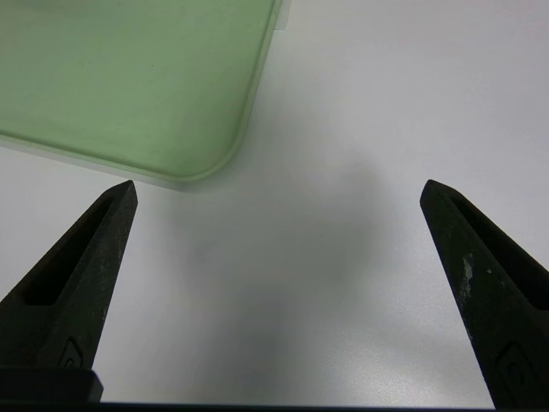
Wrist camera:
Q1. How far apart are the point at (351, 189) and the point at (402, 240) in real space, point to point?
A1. About 3.8 cm.

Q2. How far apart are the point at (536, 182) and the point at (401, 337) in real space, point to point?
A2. About 10.5 cm.

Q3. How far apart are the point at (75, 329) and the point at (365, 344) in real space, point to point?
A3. About 15.6 cm.

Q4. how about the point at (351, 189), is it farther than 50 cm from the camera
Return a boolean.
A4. False

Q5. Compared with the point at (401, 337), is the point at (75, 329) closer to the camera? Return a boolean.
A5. True

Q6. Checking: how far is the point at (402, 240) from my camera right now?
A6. About 20.2 cm.

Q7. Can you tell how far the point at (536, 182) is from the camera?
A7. About 19.9 cm.

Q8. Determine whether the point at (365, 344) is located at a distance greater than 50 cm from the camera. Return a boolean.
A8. False

